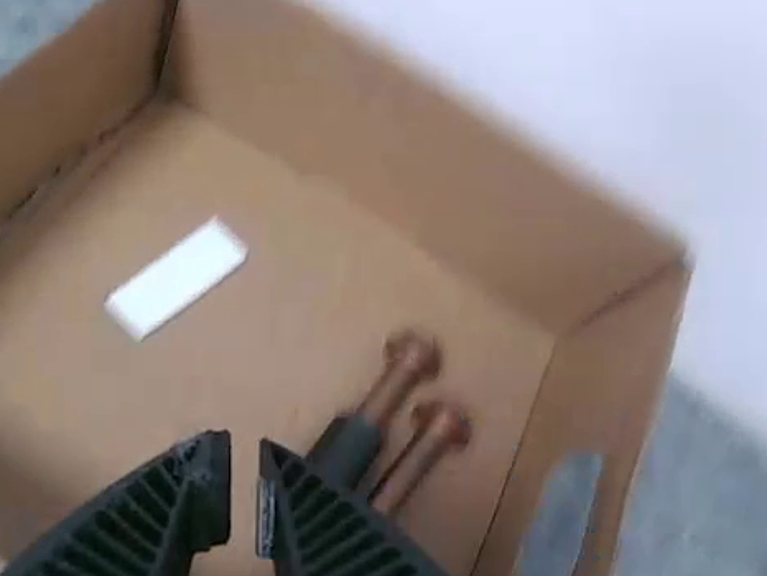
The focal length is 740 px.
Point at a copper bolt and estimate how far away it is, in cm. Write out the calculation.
Pixel: (412, 351)
Endpoints: (381, 429), (421, 335)
Span in the image = √((421 − 381)² + (429 − 335)²) = 102 px
Real span ≈ 3.5 cm
Distance = focal length × real span ÷ span in the image = 740 × 3.5 ÷ 102 = 25.4 cm
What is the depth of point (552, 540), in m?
0.212
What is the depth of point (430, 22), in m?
0.254
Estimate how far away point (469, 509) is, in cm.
24.5
